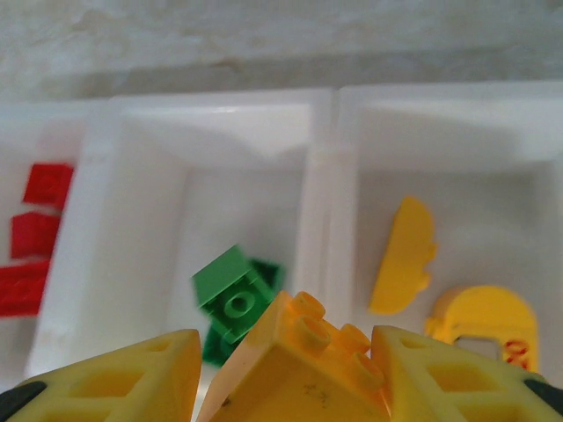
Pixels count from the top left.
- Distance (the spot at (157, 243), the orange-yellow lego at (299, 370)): 166 mm.
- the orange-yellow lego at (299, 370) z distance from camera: 71 mm.
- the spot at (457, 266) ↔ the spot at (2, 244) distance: 300 mm.
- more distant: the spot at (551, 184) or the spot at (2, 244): The spot at (2, 244).
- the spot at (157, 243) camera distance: 216 mm.
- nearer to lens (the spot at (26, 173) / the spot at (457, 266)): The spot at (457, 266).
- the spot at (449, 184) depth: 206 mm.
